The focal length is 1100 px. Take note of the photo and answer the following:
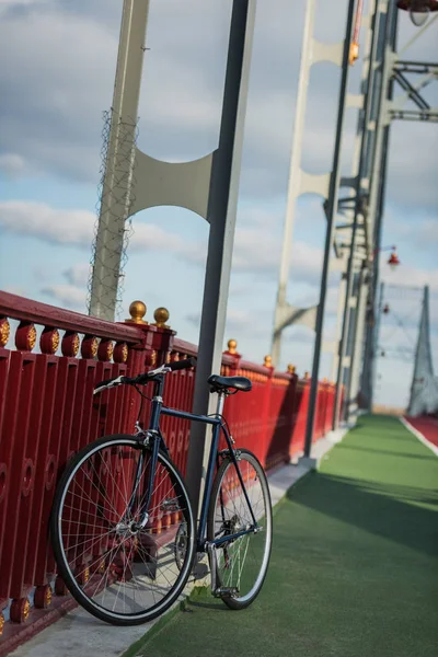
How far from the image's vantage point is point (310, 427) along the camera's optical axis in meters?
14.1

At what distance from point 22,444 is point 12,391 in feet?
0.67

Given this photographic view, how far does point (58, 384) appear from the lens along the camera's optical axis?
3836 mm

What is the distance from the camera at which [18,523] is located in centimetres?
354

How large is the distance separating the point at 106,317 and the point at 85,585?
8.19ft

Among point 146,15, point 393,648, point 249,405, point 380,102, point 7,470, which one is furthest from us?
point 380,102

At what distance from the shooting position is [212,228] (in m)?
5.52

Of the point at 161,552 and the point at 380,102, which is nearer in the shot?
the point at 161,552

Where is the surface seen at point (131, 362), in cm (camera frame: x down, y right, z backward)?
(15, -38, -482)

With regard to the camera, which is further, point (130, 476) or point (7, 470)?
point (130, 476)

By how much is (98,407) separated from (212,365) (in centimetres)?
117

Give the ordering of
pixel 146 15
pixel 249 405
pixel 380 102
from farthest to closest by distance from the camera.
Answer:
pixel 380 102 → pixel 249 405 → pixel 146 15

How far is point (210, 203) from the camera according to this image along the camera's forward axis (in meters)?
5.55

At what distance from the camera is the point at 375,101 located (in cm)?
3597

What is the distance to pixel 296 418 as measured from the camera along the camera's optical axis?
51.2 feet

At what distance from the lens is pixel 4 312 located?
3.16 meters

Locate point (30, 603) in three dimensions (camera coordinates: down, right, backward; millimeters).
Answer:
(998, -684, -3982)

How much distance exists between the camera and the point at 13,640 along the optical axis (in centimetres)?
356

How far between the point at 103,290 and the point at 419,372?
69.4m

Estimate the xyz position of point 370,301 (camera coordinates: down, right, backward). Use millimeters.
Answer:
(-1237, 6991, -50656)

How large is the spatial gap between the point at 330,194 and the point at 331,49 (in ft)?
15.6

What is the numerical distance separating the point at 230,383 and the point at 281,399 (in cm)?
882

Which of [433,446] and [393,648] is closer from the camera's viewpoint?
[393,648]
